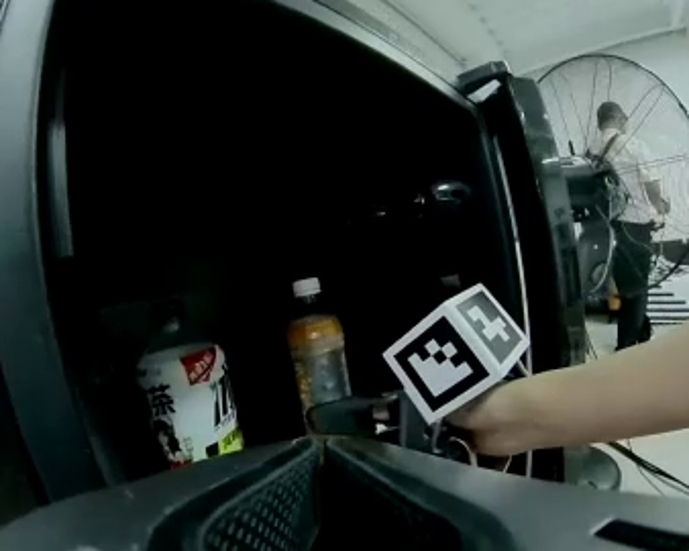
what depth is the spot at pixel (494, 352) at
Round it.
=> approx. 0.21 meters
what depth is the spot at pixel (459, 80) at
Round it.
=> approx. 0.25 meters
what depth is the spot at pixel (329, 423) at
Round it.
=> approx. 0.28 meters
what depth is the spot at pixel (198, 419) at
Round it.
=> approx. 0.22 meters
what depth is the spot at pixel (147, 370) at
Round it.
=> approx. 0.21 meters
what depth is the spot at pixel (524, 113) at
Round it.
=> approx. 0.25 meters
